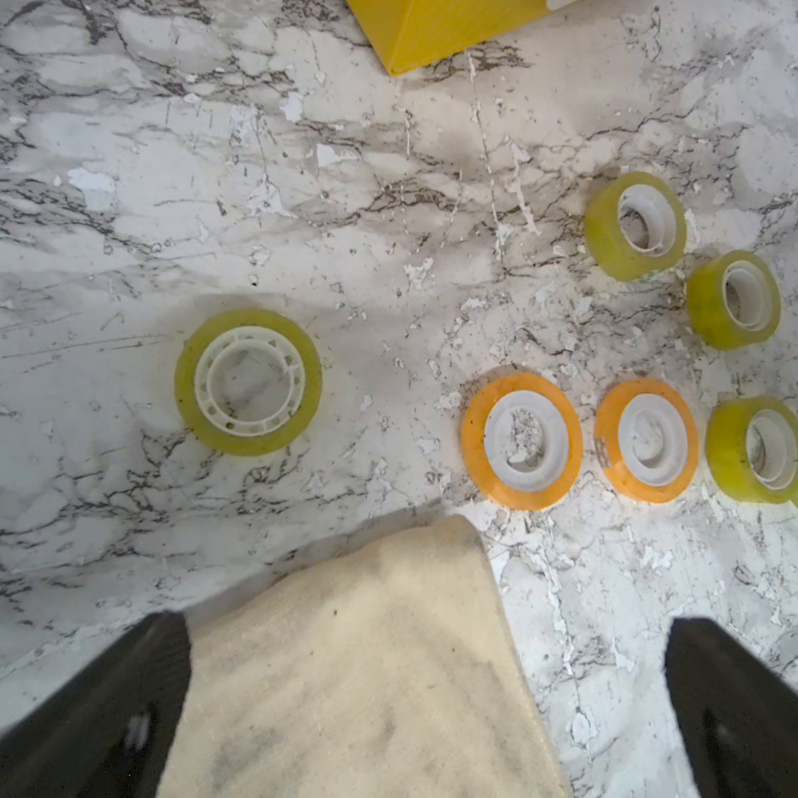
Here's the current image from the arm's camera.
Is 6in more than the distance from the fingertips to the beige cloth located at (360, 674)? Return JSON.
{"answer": true}
